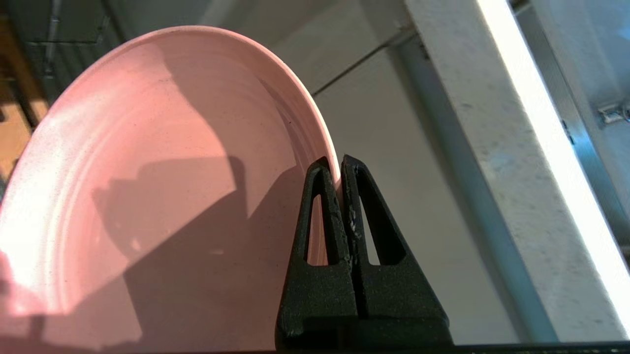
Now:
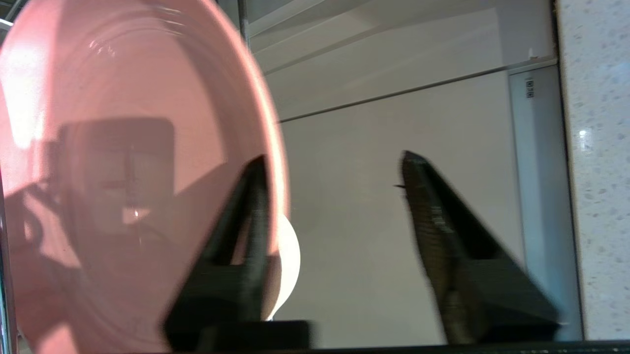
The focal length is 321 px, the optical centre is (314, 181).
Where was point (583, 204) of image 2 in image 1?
[482, 155]
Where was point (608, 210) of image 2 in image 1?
[504, 154]
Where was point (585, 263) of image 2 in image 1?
[504, 209]
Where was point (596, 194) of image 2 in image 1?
[489, 142]
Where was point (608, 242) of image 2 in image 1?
[514, 184]
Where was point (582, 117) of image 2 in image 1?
[451, 72]
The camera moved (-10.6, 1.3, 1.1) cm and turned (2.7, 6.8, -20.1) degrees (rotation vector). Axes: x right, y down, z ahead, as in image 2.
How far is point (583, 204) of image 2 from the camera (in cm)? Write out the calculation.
Match in image 1: (482, 155)
Lens distortion: small
With the camera's turn undone = (482, 155) rotated by (-2.7, -6.8, 20.1) degrees = (433, 221)
Parallax in x = 433 - 583 = -150 px
Pixels from centre = 433 - 314 = 119 px
Depth = (focal length * move right - pixels from centre * move ahead) / parallax = (321 * (-10.6) - 119 * 1.1) / (-150) = (-3402.6 - 130.9) / (-150) = -3533.5 / (-150) = 23.6 cm
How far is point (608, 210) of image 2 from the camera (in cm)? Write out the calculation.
Match in image 1: (504, 154)
Lens distortion: small
With the camera's turn undone = (504, 154) rotated by (-2.7, -6.8, 20.1) degrees = (452, 227)
Parallax in x = 452 - 608 = -156 px
Pixels from centre = 452 - 314 = 138 px
Depth = (focal length * move right - pixels from centre * move ahead) / parallax = (321 * (-10.6) - 138 * 1.1) / (-156) = (-3402.6 - 151.8) / (-156) = -3554.4 / (-156) = 22.8 cm
